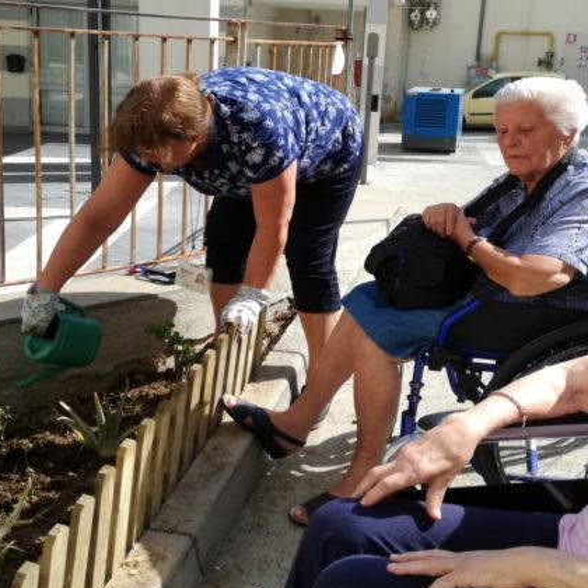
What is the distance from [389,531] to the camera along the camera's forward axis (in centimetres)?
178

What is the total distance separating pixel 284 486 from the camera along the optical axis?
10.0 feet

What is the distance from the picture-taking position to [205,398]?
2790 mm

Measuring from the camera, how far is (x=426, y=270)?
262 centimetres

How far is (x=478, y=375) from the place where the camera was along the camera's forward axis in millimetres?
2696

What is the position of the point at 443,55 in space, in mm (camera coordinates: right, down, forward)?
(3524, -5645, 21132)

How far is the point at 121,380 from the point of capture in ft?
11.6

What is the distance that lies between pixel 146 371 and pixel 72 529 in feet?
5.34

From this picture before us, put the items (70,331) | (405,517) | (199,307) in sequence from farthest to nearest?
(199,307) → (70,331) → (405,517)

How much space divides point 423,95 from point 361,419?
12008mm

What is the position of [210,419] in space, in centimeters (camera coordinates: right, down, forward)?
(-26, 40, 290)

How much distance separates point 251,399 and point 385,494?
1.43m

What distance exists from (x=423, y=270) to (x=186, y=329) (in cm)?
142

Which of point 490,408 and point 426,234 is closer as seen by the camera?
point 490,408

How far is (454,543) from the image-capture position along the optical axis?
5.88 feet

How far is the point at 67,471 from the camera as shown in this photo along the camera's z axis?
2.90 m

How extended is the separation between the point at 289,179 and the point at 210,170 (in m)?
0.25

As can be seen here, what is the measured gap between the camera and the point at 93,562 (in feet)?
6.87

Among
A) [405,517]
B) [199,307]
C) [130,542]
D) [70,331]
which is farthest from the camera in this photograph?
[199,307]

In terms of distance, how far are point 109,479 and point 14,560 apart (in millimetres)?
526

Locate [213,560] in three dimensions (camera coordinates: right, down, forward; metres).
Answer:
(-0.23, 0.76, 2.62)

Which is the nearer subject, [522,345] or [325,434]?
[522,345]

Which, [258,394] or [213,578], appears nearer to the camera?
[213,578]
